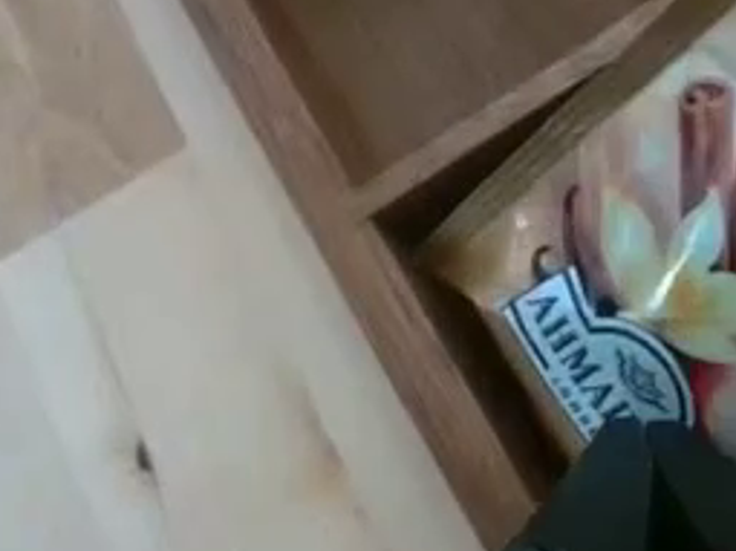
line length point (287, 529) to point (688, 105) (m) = 0.108
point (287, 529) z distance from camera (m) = 0.170
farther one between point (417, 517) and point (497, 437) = point (417, 517)
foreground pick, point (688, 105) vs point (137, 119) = point (688, 105)
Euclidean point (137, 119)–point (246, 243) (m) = 0.035
